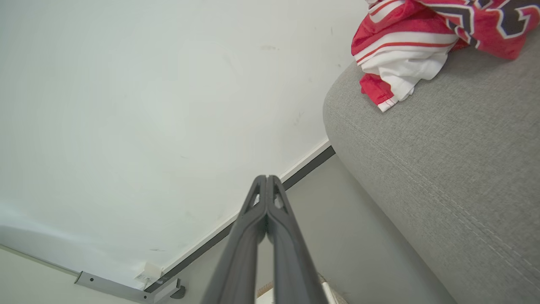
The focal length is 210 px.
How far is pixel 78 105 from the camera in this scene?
21.96 inches

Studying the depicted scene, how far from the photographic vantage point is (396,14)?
0.655 feet

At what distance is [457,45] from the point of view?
0.199 m

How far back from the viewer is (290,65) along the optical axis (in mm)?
587

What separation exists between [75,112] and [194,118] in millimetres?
335

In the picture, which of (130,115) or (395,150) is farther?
(130,115)

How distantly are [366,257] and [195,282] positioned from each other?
0.737 metres

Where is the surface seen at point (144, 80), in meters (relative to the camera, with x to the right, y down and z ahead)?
(-0.343, -0.240, 0.553)

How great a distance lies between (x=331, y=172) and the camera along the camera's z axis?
73.6cm

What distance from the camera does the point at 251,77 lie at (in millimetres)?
589

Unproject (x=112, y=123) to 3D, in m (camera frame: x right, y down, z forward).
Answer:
(-0.468, -0.134, 0.599)

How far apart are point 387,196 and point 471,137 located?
4.42 inches

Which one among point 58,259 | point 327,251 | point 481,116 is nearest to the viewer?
point 481,116

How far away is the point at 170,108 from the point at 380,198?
0.590 m

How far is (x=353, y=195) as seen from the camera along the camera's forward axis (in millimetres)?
620

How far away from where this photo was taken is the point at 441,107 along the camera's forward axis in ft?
0.643

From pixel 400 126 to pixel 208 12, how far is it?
0.521 m

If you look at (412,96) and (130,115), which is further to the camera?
(130,115)

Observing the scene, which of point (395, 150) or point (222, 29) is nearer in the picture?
point (395, 150)

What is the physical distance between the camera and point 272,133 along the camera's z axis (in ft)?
2.275

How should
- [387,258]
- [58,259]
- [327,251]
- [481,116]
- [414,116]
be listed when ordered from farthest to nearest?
1. [58,259]
2. [327,251]
3. [387,258]
4. [414,116]
5. [481,116]

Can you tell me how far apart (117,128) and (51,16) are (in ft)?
0.988

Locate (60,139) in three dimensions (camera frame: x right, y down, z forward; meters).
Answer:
(-0.639, -0.088, 0.599)
